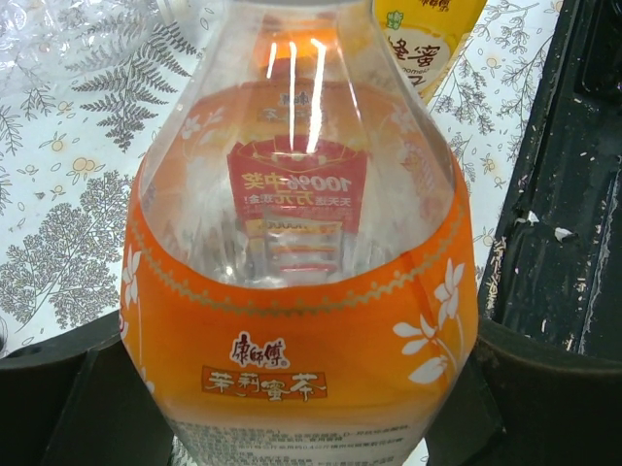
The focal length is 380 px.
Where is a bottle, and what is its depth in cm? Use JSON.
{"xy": [298, 317], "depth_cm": 6.0}
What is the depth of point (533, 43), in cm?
33.8
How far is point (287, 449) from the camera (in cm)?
7.7
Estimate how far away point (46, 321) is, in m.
0.271
